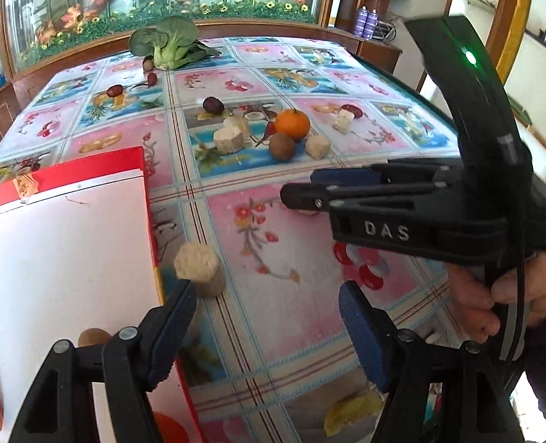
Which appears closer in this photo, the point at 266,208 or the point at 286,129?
the point at 266,208

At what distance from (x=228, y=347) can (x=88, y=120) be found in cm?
31.9

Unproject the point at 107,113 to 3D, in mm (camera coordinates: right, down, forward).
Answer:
(-217, -143, 253)

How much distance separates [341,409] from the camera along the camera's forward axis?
0.343 feet

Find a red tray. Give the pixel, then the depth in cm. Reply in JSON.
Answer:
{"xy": [134, 155], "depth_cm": 17.3}

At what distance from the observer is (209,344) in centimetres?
12.1

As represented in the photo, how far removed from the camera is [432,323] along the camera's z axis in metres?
0.140

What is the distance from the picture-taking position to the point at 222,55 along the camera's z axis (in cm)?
42.6

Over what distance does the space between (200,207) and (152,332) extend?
118mm

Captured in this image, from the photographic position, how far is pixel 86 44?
69.9 cm

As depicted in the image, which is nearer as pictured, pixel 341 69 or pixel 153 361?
pixel 153 361

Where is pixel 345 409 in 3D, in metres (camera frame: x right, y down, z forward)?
(0.041, 0.103, 0.104)

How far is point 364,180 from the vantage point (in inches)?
6.81

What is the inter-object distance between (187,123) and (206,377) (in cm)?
24.1

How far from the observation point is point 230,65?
0.386 metres

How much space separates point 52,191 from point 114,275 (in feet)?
0.391

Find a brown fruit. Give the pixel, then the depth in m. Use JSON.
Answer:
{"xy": [94, 336], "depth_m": 0.095}

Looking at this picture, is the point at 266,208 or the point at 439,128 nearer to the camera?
the point at 266,208

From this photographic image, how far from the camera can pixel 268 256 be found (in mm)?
162
